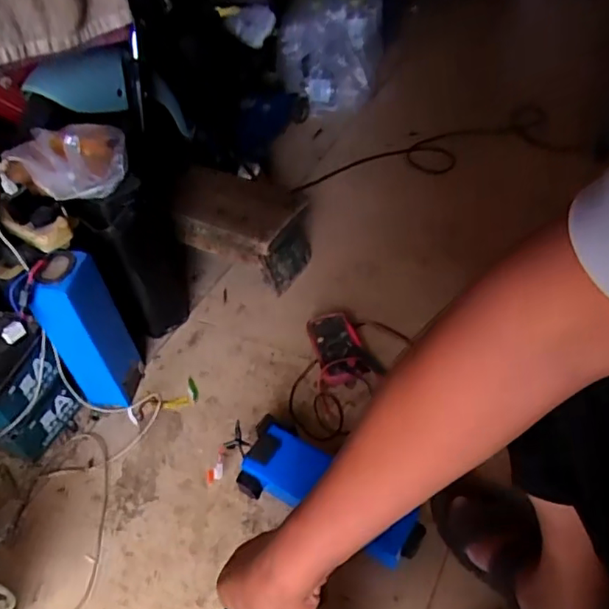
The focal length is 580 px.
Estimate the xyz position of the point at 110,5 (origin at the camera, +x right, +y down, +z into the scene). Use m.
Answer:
(-0.289, -0.444, 0.923)

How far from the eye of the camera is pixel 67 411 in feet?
3.210

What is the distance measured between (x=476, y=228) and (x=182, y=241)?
81.8cm

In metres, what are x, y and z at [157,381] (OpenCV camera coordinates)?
(-0.260, 0.141, 1.040)

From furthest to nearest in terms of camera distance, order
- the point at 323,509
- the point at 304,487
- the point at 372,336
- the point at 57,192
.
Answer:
the point at 372,336 → the point at 57,192 → the point at 304,487 → the point at 323,509

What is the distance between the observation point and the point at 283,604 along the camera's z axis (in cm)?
38.6

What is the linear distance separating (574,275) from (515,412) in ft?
0.271

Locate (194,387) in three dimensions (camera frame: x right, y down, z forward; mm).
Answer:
(-191, 148, 1018)

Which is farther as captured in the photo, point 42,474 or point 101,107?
point 101,107

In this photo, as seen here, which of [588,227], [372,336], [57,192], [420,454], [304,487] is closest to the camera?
[588,227]

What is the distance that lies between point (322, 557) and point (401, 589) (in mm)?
452

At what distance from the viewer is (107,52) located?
1037 mm

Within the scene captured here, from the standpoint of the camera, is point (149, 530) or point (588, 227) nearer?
point (588, 227)

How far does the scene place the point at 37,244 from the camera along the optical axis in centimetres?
90.4

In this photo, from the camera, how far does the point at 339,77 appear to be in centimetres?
177.5

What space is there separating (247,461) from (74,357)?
323 mm

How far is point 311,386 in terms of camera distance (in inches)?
39.72

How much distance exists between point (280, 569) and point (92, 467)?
2.092 ft

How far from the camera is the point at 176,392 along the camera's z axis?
101.8 centimetres

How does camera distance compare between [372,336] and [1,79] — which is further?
[372,336]

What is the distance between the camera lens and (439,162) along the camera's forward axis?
5.035 feet

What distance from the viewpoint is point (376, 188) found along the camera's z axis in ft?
4.935

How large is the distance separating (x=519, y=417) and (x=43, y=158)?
2.810 feet
